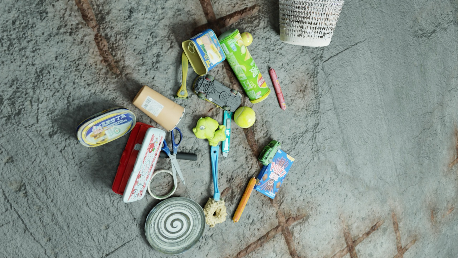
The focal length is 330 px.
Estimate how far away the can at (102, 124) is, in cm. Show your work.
Opposite edges: (77, 138), (135, 115)
Physical span across the line of sight ≈ 15.8 cm
Apparent span = √((135 − 77)² + (138 − 115)²) = 62 px
Distance from the camera = focal length × physical span / apparent span = 330 × 15.8 / 62 = 84.1 cm
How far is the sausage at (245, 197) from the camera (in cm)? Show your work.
Opposite edges: (254, 177), (234, 222)
Physical span across the line of sight ≈ 16.0 cm
Apparent span = √((254 − 234)² + (222 − 177)²) = 49 px
Distance from the camera = focal length × physical span / apparent span = 330 × 16.0 / 49 = 107.8 cm
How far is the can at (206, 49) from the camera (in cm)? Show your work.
Opposite edges: (195, 35), (212, 68)
Physical span across the line of sight ≈ 10.1 cm
Apparent span = √((212 − 195)² + (68 − 35)²) = 37 px
Distance from the camera = focal length × physical span / apparent span = 330 × 10.1 / 37 = 90.1 cm
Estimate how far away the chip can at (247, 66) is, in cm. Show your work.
Opposite edges: (231, 29), (260, 101)
Physical span across the line of sight ≈ 22.9 cm
Apparent span = √((260 − 231)² + (101 − 29)²) = 78 px
Distance from the camera = focal length × physical span / apparent span = 330 × 22.9 / 78 = 96.9 cm
